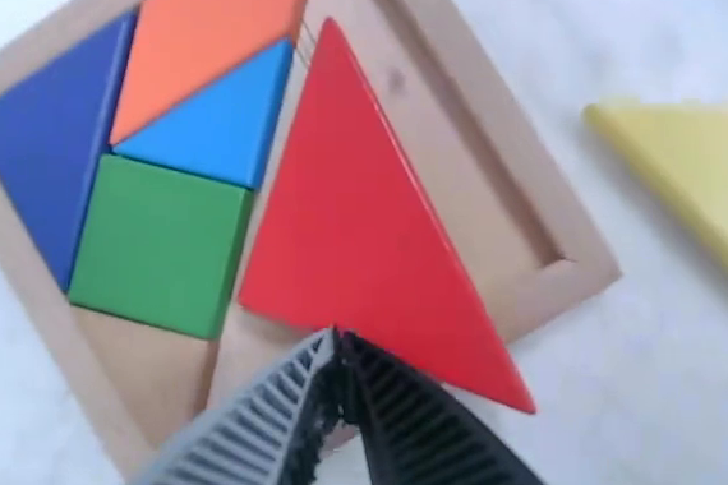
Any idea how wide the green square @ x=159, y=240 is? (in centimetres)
I'd estimate 3.8 centimetres.
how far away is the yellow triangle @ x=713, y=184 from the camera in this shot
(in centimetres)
Somewhere near 12.6 centimetres.
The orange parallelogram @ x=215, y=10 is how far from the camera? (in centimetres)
It's about 13.8 centimetres away.
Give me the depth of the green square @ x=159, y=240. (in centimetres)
Looks like 13.8 centimetres.
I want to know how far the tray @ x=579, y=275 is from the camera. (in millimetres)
Maybe 131 millimetres.
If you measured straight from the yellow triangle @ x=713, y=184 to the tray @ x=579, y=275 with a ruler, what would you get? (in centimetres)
Estimated: 3.4 centimetres.
